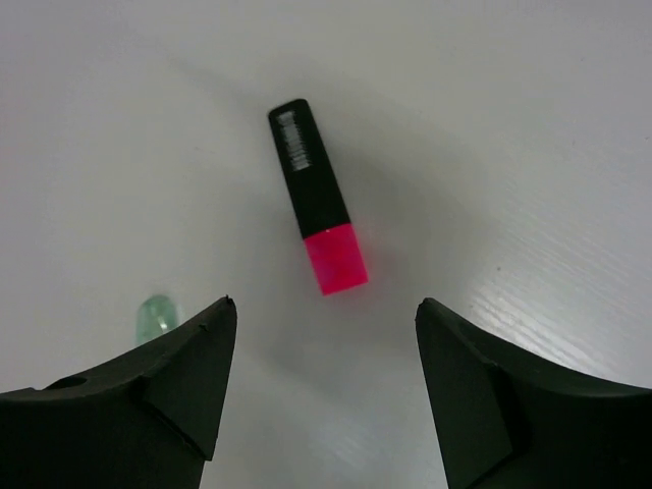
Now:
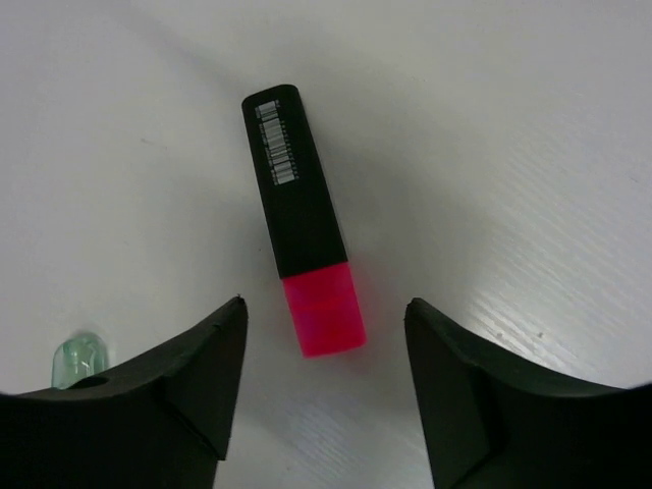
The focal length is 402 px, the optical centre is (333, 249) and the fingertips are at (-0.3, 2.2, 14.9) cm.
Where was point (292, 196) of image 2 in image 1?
[307, 178]
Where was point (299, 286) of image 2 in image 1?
[315, 243]
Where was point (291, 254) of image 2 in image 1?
[309, 220]
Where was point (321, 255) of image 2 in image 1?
[331, 220]
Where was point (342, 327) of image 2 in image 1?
[349, 270]
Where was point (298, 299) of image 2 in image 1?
[315, 252]
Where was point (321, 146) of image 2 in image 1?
[329, 149]
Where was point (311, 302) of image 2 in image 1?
[325, 254]
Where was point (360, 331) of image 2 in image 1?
[362, 271]
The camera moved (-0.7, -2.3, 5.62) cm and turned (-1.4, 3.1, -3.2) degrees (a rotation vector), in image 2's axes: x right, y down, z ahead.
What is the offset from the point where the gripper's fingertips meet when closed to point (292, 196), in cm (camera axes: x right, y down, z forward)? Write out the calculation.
Same point in image 1: (307, 178)
Lens distortion: small
With the camera's turn undone = (307, 178) rotated by (1.4, -3.1, 3.2) degrees = (289, 165)
Parallax in y = 165 − 196 = -31 px
Pixels from centre = 165 − 249 = -84 px
Depth = (focal length × move down − pixels from centre × move ahead) / parallax = (402 × (-2.3) − (-84) × 5.62) / (-31) = (-924.6 − (-472.08)) / (-31) = -452.52 / (-31) = 14.6 cm
Right of the camera = (x − centre x) × depth / focal length = (292 − 333) × 14.6 / 402 = -1.5 cm
Down from the camera = (y − centre y) × depth / focal length = (196 − 249) × 14.6 / 402 = -1.9 cm
From the fingertips = (right, down, depth) − fingertips = (-1.5, -1.9, 14.6) − (-0.3, 2.2, 14.9) = (-1.2, -4.1, -0.3) cm
Is that point where the fingertips would close? no
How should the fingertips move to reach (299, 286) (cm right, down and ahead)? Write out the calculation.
Same point in image 1: (315, 243)
Lens distortion: small
With the camera's turn undone = (315, 243) rotated by (1.4, -3.1, 3.2) degrees = (294, 232)
Parallax in y = 232 − 286 = -54 px
Pixels from centre = 232 − 249 = -17 px
Depth = (focal length × move down − pixels from centre × move ahead) / parallax = (402 × (-2.3) − (-17) × 5.62) / (-54) = (-924.6 − (-95.54)) / (-54) = -829.06 / (-54) = 15.4 cm
Right of the camera = (x − centre x) × depth / focal length = (299 − 333) × 15.4 / 402 = -1.3 cm
Down from the camera = (y − centre y) × depth / focal length = (286 − 249) × 15.4 / 402 = 1.4 cm
From the fingertips = (right, down, depth) − fingertips = (-1.3, 1.4, 15.4) − (-0.3, 2.2, 14.9) = (-1.0, -0.8, 0.5) cm
Is that point where the fingertips would close? maybe
